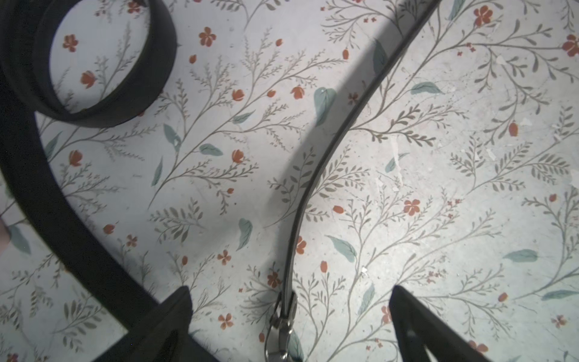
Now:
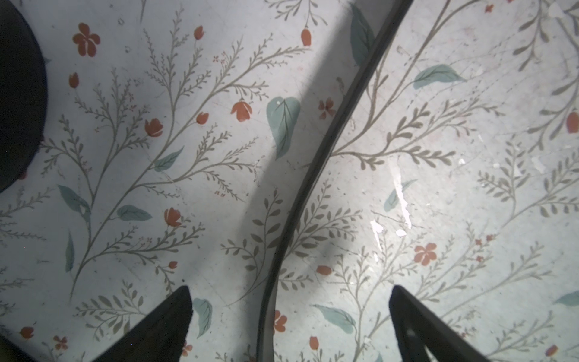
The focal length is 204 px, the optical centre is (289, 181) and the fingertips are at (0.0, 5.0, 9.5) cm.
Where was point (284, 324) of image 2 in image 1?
[303, 248]
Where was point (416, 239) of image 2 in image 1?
[406, 195]
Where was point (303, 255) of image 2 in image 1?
[325, 196]
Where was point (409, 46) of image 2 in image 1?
[409, 68]
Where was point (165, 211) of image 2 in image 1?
[233, 151]
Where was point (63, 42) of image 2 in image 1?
[192, 36]
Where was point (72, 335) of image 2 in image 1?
[142, 235]
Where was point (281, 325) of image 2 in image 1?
[301, 249]
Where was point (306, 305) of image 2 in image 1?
[322, 235]
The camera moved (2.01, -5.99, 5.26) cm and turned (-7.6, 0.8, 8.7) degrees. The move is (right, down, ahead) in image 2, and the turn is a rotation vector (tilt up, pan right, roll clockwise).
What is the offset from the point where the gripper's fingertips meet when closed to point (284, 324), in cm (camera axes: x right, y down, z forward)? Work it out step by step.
In image 1: (303, 248)
Lens distortion: small
Corrected for the turn = (303, 248) rotated by (7.6, -0.8, -8.7) degrees = (307, 217)
Parallax in y = 217 - 324 = -107 px
Pixels from centre = 217 - 181 = 36 px
Depth = (focal length × move down - pixels from centre × move ahead) / parallax = (204 × (-5.99) - 36 × 5.26) / (-107) = (-1221.96 - 189.36) / (-107) = -1411.32 / (-107) = 13.2 cm
Right of the camera ≈ -0.3 cm
Down from the camera ≈ 8.7 cm
Offset = (right, down, depth) - fingertips = (-0.3, 8.7, 13.2) - (0.0, 5.0, 9.5) = (-0.3, 3.7, 3.7) cm
Between the fingers? no
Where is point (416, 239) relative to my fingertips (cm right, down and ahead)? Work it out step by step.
In image 1: (406, 195)
Lens distortion: small
Corrected for the turn = (406, 195) rotated by (7.6, -0.8, -8.7) degrees = (402, 150)
Parallax in y = 150 - 239 = -89 px
Pixels from centre = 150 - 181 = -31 px
Depth = (focal length × move down - pixels from centre × move ahead) / parallax = (204 × (-5.99) - (-31) × 5.26) / (-89) = (-1221.96 - (-163.06)) / (-89) = -1058.9 / (-89) = 11.9 cm
Right of the camera ≈ 7.4 cm
Down from the camera ≈ 3.2 cm
Offset = (right, down, depth) - fingertips = (7.4, 3.2, 11.9) - (0.0, 5.0, 9.5) = (7.4, -1.8, 2.4) cm
Between the fingers? no
